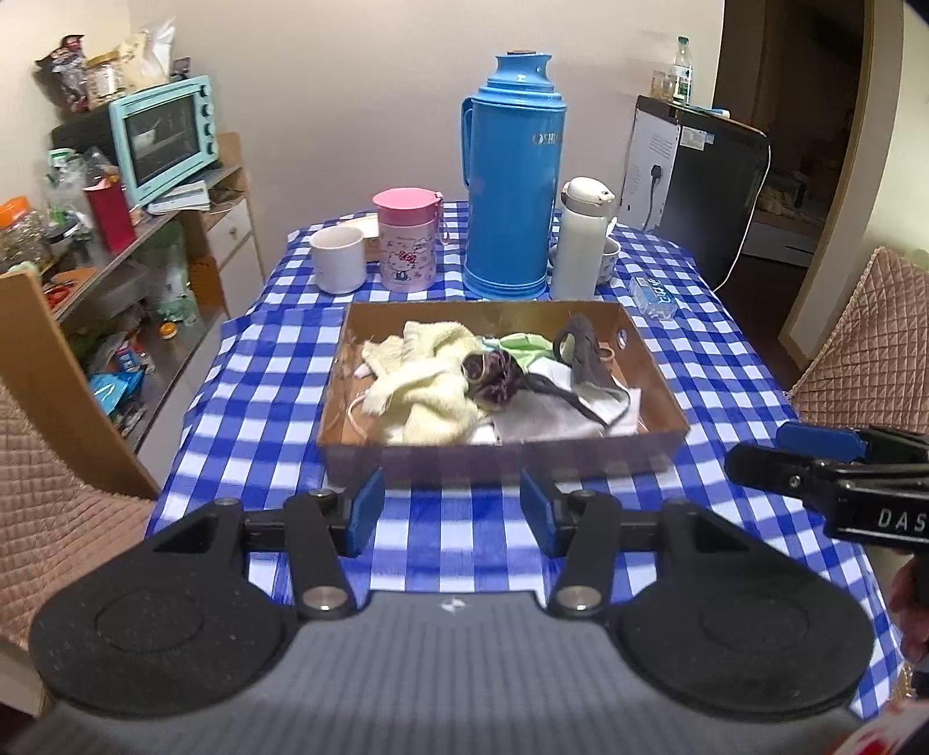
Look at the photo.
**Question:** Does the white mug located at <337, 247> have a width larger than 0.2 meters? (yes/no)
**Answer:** no

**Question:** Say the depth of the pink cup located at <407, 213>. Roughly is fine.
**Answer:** I'd say 56 centimeters.

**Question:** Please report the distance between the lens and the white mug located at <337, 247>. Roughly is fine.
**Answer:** I'd estimate 58 centimeters.

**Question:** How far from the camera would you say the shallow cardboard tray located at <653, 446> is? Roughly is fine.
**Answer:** The depth is 37 centimeters.

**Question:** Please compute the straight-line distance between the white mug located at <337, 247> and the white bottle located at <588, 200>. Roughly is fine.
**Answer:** Roughly 35 centimeters.

